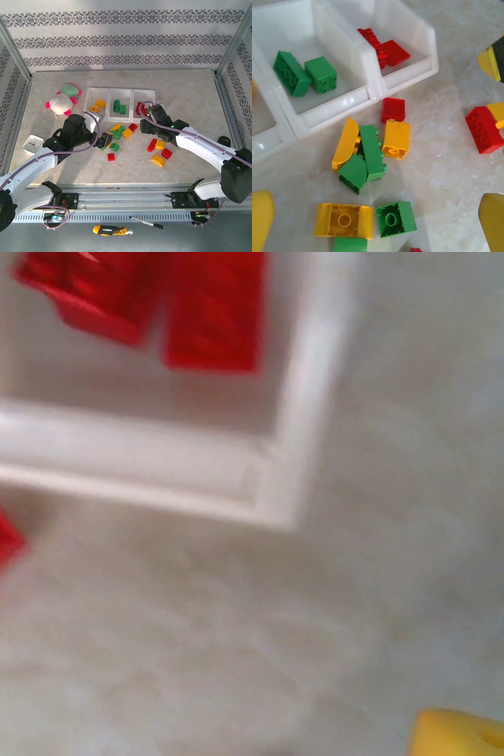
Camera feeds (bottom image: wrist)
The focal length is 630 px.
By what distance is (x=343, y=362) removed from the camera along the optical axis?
0.236 metres

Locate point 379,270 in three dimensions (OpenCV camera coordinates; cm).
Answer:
(4.8, -8.9, 24.6)

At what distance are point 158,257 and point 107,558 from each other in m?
0.106

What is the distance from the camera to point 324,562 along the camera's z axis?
0.717ft

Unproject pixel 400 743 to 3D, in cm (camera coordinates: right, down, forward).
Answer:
(4.7, 7.7, 20.6)

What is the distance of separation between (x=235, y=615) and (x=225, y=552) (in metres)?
0.021

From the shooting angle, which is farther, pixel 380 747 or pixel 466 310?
pixel 466 310

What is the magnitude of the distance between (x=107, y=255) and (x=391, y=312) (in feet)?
0.359

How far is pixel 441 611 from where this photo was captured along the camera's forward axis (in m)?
0.217

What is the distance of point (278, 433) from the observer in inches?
6.86

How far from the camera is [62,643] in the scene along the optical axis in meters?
0.208

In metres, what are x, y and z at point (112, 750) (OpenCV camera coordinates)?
(-0.046, 0.081, 0.201)

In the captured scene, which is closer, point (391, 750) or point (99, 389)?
point (391, 750)

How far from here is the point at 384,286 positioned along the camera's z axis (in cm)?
24.4

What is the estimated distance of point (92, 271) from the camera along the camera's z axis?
0.191 meters

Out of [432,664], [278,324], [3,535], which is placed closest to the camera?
[3,535]

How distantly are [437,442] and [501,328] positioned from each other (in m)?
0.052

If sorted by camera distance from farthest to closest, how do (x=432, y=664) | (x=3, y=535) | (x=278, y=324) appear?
1. (x=278, y=324)
2. (x=432, y=664)
3. (x=3, y=535)

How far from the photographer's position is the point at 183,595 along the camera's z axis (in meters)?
0.213

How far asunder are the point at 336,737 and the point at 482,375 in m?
0.137

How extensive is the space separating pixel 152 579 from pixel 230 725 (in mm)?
54

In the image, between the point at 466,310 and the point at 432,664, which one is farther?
the point at 466,310

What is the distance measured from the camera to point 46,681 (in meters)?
0.204
